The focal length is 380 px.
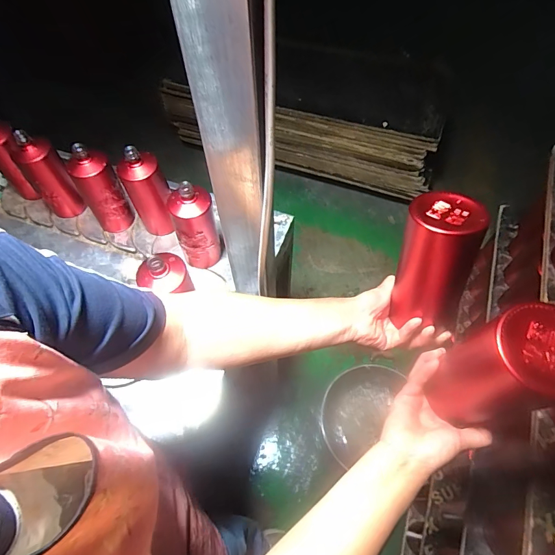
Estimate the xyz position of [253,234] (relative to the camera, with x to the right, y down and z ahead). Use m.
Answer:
(-0.029, -0.052, 0.464)

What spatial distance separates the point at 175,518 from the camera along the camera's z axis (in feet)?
1.678

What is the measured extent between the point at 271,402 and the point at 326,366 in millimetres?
240

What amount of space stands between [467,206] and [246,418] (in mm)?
1167

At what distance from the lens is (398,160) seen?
5.155 ft

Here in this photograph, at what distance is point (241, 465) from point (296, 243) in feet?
3.026

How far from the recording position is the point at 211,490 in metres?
1.263

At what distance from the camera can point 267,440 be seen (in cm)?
131.6

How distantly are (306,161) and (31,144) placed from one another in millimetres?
1172

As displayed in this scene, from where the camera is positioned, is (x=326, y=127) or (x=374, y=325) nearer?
(x=374, y=325)

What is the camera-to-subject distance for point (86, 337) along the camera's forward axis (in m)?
0.308

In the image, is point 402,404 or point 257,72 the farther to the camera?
point 402,404

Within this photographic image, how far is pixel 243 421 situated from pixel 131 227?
2.680 ft

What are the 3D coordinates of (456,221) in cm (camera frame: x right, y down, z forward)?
(19.2, -6.1, 41.2)

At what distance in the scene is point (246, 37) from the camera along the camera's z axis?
0.856 ft

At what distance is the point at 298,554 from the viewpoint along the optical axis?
0.353 meters

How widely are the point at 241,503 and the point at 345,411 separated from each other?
17.18 inches

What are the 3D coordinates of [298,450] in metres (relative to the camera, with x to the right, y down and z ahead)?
(0.074, 0.592, 1.316)

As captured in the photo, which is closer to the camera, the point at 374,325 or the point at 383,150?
the point at 374,325

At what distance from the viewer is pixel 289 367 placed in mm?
1447

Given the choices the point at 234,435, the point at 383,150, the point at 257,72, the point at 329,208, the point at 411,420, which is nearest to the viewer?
the point at 257,72

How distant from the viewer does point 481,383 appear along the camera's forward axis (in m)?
0.367

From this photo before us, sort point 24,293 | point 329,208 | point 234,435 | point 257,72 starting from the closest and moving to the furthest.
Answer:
point 24,293
point 257,72
point 234,435
point 329,208
